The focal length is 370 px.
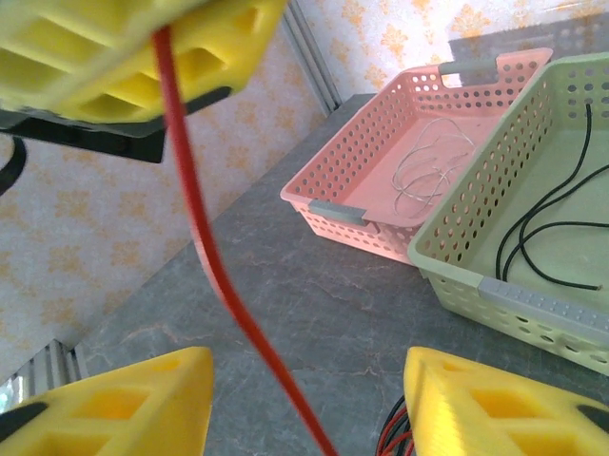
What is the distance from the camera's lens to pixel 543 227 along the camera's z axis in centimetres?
33.3

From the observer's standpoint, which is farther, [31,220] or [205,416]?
[31,220]

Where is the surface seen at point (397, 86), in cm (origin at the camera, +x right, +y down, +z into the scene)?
(13.2, -20.6, 55.1)

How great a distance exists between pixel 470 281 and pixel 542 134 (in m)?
0.253

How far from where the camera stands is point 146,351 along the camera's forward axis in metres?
0.494

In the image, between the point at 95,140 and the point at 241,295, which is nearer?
the point at 95,140

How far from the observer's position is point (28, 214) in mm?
577

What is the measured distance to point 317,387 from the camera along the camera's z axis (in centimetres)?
33.8

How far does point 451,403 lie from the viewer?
0.065 metres

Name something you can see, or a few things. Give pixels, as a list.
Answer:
- pink basket (343, 205)

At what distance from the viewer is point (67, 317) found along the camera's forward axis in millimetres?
643

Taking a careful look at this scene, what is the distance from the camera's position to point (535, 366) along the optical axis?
26.8cm

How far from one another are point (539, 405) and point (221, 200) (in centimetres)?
74.0

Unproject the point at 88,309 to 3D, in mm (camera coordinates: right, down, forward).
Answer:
(-394, 151, 660)

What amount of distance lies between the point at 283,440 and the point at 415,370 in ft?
0.921

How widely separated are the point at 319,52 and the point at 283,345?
2.089 ft

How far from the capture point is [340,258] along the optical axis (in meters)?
0.448

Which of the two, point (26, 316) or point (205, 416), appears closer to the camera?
point (205, 416)
